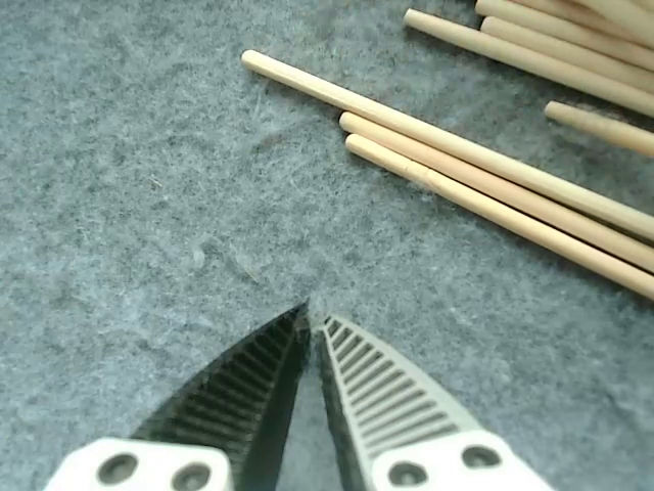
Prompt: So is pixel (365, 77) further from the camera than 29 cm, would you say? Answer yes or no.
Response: No

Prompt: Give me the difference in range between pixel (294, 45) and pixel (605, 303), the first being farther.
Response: 2.0 cm

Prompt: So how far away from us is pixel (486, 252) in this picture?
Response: 13.6 cm

